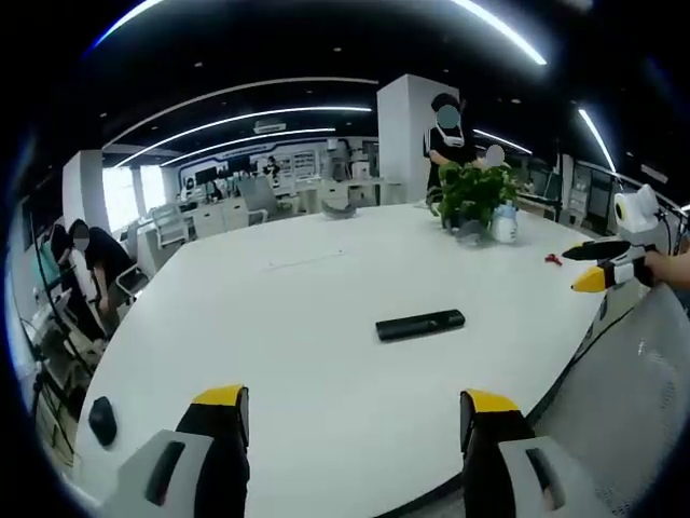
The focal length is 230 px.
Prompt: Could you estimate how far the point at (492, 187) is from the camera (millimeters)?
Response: 661

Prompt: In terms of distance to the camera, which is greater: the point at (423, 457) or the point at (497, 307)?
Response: point at (497, 307)

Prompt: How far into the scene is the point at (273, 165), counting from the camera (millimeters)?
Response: 4731

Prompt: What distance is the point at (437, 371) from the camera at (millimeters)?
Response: 278

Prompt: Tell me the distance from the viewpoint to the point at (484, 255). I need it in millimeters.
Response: 613

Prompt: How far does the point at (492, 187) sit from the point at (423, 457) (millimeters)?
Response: 812

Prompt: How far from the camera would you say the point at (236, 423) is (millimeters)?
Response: 69

